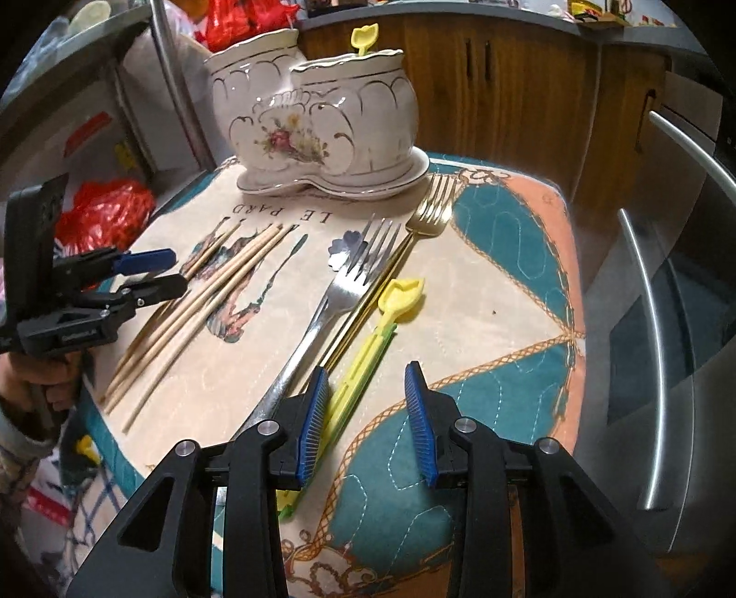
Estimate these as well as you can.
the yellow-green spoon at x=386, y=322 to the silver fork at x=331, y=299 straight line: 38 millimeters
depth to the gold fork at x=430, y=207: 206 millimeters
estimated depth of the white ceramic two-pot utensil holder at x=318, y=115: 151 millimeters
the gold fork at x=430, y=207 ↔ the white ceramic two-pot utensil holder at x=318, y=115 distance: 108 millimeters
the silver fork at x=331, y=299 z distance from camera: 162 millimeters
